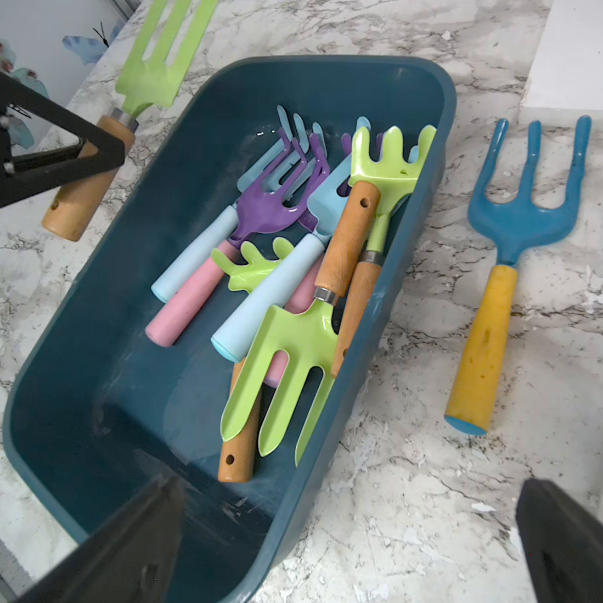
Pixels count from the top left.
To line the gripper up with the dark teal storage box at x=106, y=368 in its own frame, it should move 8 inches to the left and 4 inches down.
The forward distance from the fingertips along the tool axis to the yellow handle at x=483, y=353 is 5 inches.
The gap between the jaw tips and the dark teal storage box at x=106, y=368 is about 12 inches.
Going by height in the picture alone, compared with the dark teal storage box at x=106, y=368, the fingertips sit lower.
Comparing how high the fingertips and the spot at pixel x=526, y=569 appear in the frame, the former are higher.
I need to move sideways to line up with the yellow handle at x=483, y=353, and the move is 3 inches to the right.
